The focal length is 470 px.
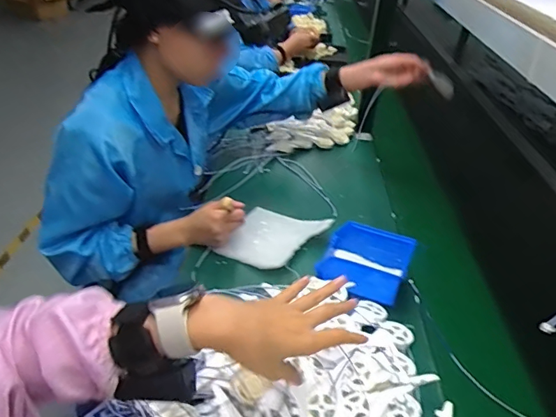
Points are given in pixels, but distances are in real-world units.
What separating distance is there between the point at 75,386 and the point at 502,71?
1591 mm

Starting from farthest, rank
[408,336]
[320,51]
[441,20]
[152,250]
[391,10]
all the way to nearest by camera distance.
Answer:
[320,51]
[441,20]
[391,10]
[152,250]
[408,336]

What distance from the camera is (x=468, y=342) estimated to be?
4.332 feet

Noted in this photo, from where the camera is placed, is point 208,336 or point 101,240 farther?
point 101,240

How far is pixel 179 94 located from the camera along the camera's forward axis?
2.834 feet

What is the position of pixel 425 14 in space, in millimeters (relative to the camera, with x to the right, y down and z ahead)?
(388, -508, 1230)

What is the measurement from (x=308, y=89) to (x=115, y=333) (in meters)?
0.759

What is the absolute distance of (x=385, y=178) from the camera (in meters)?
1.185

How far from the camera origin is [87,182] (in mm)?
776

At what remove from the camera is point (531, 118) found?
1.417 meters

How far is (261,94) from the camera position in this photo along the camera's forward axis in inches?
40.50

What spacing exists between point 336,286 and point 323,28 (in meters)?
1.937

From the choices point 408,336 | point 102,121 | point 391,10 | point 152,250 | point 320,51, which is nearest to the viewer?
point 408,336

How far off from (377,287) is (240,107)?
0.519m

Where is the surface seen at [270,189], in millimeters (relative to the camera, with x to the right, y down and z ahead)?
(-18, -44, 1055)

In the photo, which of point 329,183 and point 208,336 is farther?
point 329,183

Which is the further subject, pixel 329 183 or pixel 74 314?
pixel 329 183

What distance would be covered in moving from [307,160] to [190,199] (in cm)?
32.7

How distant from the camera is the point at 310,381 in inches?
21.74

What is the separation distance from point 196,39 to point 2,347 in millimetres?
511

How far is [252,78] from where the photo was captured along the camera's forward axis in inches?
39.86

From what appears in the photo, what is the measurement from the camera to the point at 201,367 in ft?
1.943

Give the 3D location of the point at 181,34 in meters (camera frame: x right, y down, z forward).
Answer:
(-0.145, -0.261, 0.702)
